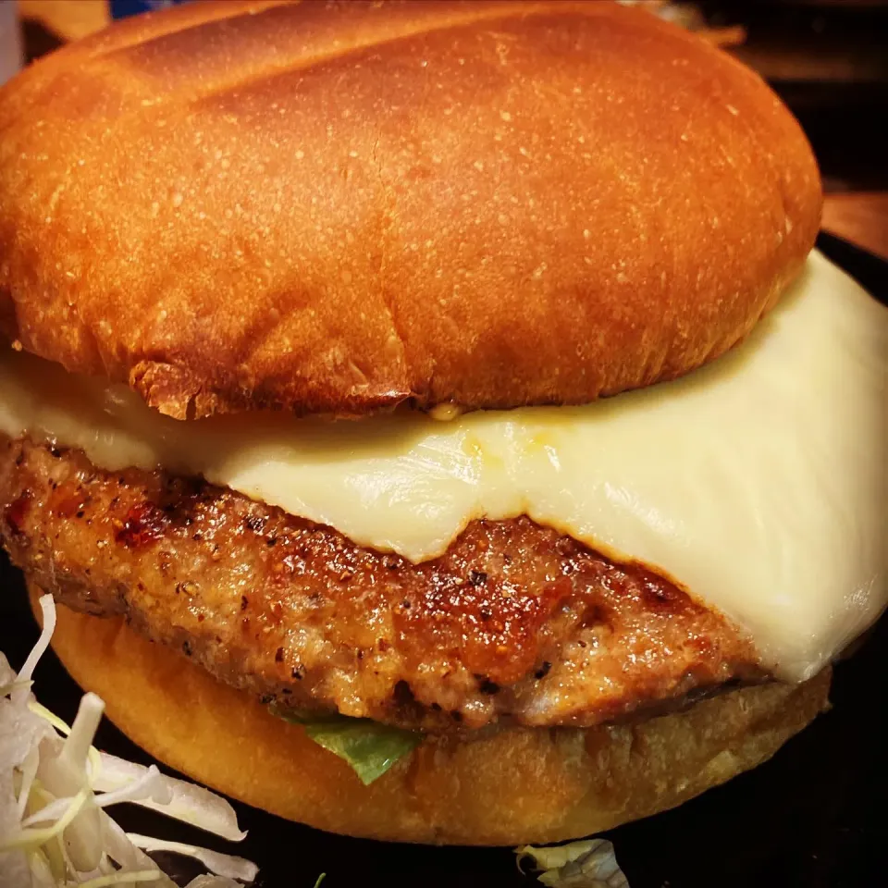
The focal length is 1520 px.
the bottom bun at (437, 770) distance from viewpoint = 19.6 centimeters
